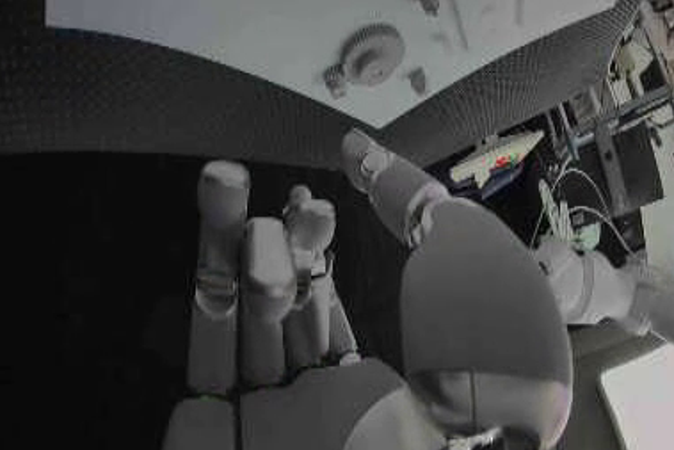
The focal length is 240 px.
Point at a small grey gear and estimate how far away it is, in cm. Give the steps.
Position in the image: (372, 54)
Edges: (348, 79), (397, 30)
Size in the image = sqrt((397 - 348)^2 + (79 - 30)^2) = 69 px
Physical size: about 5.7 cm
Depth = focal length * physical size / size in the image = 240 * 5.7 / 69 = 19.8 cm
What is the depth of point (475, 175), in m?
1.556
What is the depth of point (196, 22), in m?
0.113
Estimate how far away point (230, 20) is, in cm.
12.4
